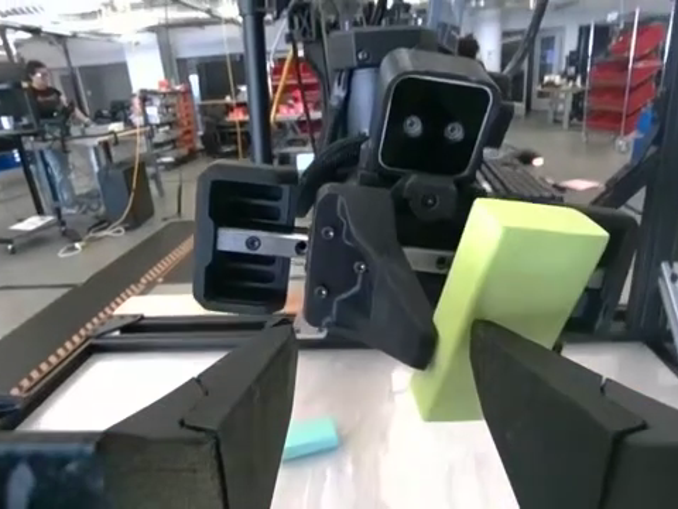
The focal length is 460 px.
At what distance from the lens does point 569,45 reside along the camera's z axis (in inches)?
196.10

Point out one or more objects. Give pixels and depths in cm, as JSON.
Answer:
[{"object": "block", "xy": [510, 303], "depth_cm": 10.9}]

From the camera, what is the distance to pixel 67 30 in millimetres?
4530

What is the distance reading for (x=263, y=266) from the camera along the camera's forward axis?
19.9cm

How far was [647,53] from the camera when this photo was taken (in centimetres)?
462.0

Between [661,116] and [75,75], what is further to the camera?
[75,75]

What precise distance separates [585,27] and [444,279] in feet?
19.314

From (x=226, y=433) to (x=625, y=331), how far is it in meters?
0.627

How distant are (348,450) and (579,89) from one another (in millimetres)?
5720

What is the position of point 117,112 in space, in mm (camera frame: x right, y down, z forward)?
(-2373, -1526, 4934)

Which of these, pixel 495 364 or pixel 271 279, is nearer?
pixel 495 364

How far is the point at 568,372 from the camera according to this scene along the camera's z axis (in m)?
0.076

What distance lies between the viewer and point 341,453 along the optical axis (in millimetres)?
431

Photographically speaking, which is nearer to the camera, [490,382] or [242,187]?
[490,382]

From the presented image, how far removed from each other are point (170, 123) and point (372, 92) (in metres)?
5.328

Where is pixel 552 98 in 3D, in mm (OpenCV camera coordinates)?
(2458, -1789, 5202)

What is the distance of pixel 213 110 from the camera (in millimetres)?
5250

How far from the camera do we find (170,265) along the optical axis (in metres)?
3.345
